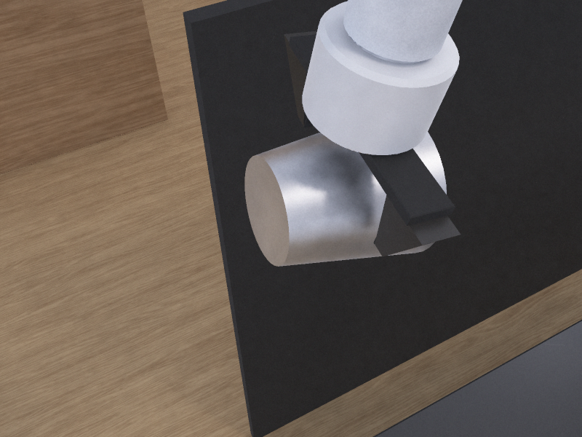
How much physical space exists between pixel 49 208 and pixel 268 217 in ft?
5.483

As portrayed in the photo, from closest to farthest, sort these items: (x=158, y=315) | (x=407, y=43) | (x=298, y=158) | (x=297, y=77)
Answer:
(x=407, y=43)
(x=298, y=158)
(x=297, y=77)
(x=158, y=315)

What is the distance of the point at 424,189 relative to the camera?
0.821 feet

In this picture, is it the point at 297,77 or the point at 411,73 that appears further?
the point at 297,77

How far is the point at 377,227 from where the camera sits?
0.296 meters

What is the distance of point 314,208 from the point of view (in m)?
0.283

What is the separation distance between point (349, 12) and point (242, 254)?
1.928 feet

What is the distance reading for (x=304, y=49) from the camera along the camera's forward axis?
30.0 centimetres

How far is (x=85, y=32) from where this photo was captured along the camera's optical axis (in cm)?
169.6

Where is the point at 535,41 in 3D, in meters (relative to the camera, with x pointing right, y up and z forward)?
(0.329, 0.237, 0.777)

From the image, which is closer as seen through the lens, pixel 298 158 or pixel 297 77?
pixel 298 158

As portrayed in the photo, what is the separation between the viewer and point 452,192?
962mm

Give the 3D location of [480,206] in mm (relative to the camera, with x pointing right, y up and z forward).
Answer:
(344, 22, 1049)

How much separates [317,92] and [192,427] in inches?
49.94

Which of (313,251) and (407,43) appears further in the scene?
(313,251)

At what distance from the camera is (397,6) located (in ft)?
0.695

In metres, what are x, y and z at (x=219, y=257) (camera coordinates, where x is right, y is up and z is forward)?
(-0.208, -0.113, 1.681)

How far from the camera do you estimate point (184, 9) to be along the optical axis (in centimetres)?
252.9

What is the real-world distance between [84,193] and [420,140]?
1735 millimetres

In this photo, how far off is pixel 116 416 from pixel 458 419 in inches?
39.77

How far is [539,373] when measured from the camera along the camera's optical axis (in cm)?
64.5

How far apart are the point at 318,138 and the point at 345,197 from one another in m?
0.038

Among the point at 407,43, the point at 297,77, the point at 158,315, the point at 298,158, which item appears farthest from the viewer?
the point at 158,315
